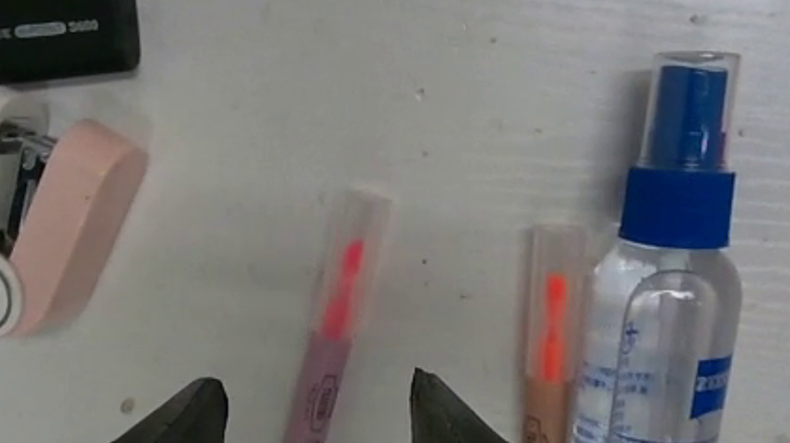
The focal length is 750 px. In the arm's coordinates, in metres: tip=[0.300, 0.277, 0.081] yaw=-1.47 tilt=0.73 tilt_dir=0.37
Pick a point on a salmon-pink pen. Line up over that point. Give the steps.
Salmon-pink pen: pixel (362, 215)
Going straight down, the gripper lands at: (372, 329)
Gap right in the image ≈ -0.002 m
Gap up in the image ≈ 0.031 m
Image right, in the arm's axes = (cos(yaw), sin(yaw)) = (cos(-1.47), sin(-1.47)) = (0.101, -0.995)
Image up, in the arm's axes = (-sin(yaw), cos(yaw)) = (0.995, 0.101)
Move = gap right × image right + gap up × image up = -0.002 × (0.101, -0.995) + 0.031 × (0.995, 0.101) = (0.031, 0.005) m
Target = tip + move = (0.300, 0.277) + (0.031, 0.005) = (0.331, 0.282) m
Distance to move = √(0.031² + 0.005²) = 0.031 m
Lined up before the move (within 0.02 m)? 0.031 ≥ 0.02, so no
